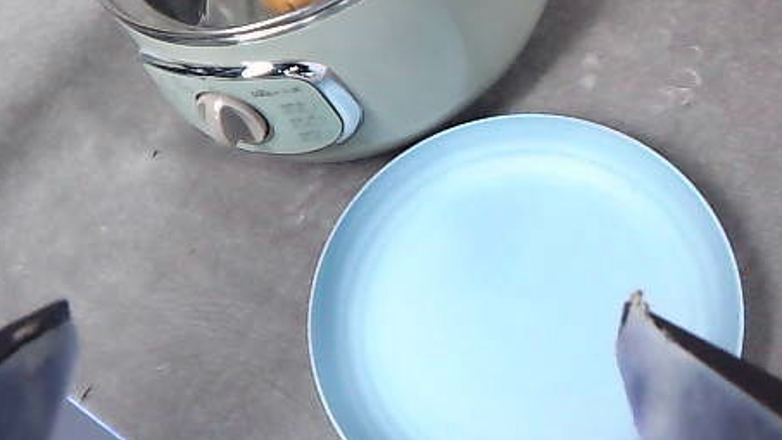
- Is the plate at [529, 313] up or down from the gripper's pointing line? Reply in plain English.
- To aim directly at the plate at [529, 313], the end effector must shift, in its own frame, down.
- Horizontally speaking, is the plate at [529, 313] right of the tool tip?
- Yes
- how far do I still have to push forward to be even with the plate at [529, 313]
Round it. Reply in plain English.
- The approach-axis offset between the TCP and the plate at [529, 313] is 0.21 m.
